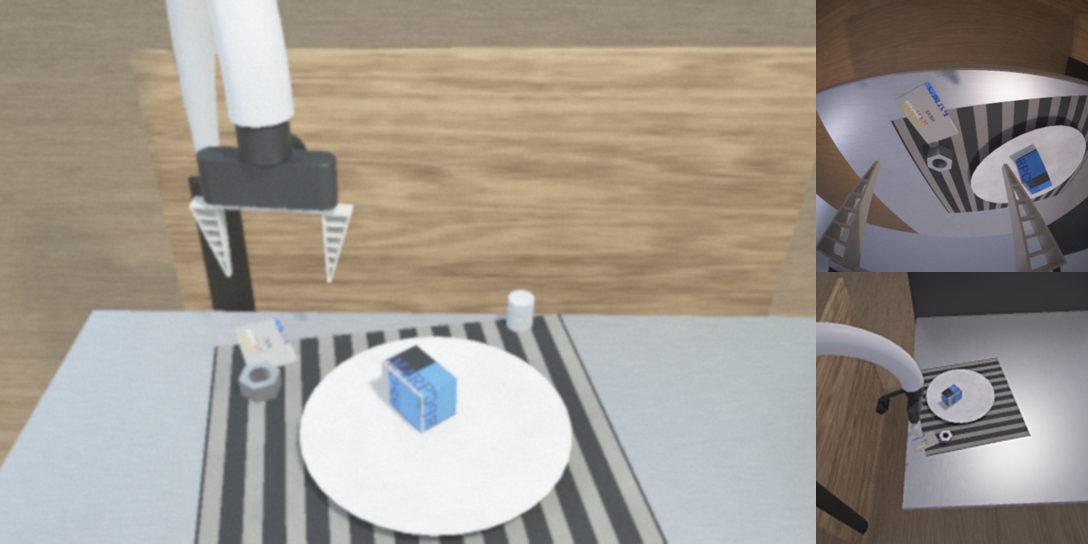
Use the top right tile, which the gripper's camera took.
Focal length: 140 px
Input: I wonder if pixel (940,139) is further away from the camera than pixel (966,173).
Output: Nope
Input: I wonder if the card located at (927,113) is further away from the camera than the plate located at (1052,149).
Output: Nope
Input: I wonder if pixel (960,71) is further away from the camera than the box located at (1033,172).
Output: Nope
